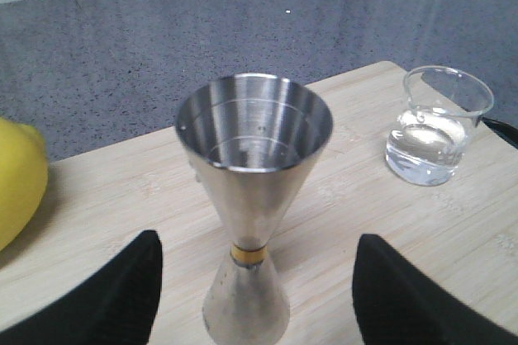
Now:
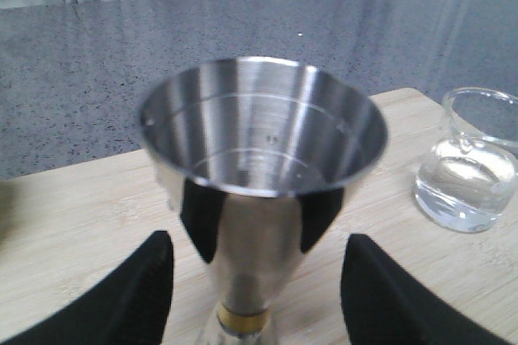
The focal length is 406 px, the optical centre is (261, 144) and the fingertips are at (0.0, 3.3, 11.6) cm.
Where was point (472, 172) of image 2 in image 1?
[433, 136]
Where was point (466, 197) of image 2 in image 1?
[428, 157]
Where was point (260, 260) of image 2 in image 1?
[258, 214]
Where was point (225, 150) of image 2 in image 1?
[229, 138]
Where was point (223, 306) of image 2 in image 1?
[235, 246]
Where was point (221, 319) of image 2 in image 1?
[233, 255]
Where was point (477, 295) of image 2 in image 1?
[432, 234]
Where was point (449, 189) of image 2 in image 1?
[414, 151]
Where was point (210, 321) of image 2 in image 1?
[225, 259]
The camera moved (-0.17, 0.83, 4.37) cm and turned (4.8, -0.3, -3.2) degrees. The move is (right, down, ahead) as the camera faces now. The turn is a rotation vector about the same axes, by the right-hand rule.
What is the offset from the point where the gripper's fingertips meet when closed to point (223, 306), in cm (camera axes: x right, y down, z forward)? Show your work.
Same point in image 1: (235, 246)
Lens distortion: small
Without the rotation = (235, 246) rotated by (-4.8, 0.3, 3.2) degrees = (230, 281)
Shift in y = 281 - 306 = -25 px
Pixels from centre = 281 - 144 = 137 px
Depth = (focal length * move down - pixels from centre * move ahead) / shift = (406 * 0.83 - 137 * 4.37) / (-25) = (336.98 - 598.69) / (-25) = -261.71 / (-25) = 10.5 cm
Right of the camera = (x - centre x) * depth / focal length = (223 - 261) * 10.5 / 406 = -1.0 cm
Down from the camera = (y - centre y) * depth / focal length = (306 - 144) * 10.5 / 406 = 4.2 cm
Offset = (right, down, depth) - fingertips = (-1.0, 4.2, 10.5) - (0.0, 3.3, 11.6) = (-1.0, 0.9, -1.1) cm
Would the fingertips close on that exact spot? yes
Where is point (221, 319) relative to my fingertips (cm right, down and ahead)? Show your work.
Same point in image 1: (233, 255)
Lens distortion: small
Without the rotation = (233, 255) rotated by (-4.8, 0.3, 3.2) degrees = (227, 291)
Shift in y = 291 - 319 = -28 px
Pixels from centre = 291 - 144 = 147 px
Depth = (focal length * move down - pixels from centre * move ahead) / shift = (406 * 0.83 - 147 * 4.37) / (-28) = (336.98 - 642.39) / (-28) = -305.41 / (-28) = 10.9 cm
Right of the camera = (x - centre x) * depth / focal length = (221 - 261) * 10.9 / 406 = -1.1 cm
Down from the camera = (y - centre y) * depth / focal length = (319 - 144) * 10.9 / 406 = 4.7 cm
Offset = (right, down, depth) - fingertips = (-1.1, 4.7, 10.9) - (0.0, 3.3, 11.6) = (-1.1, 1.4, -0.7) cm
Would the fingertips close on that exact spot? maybe
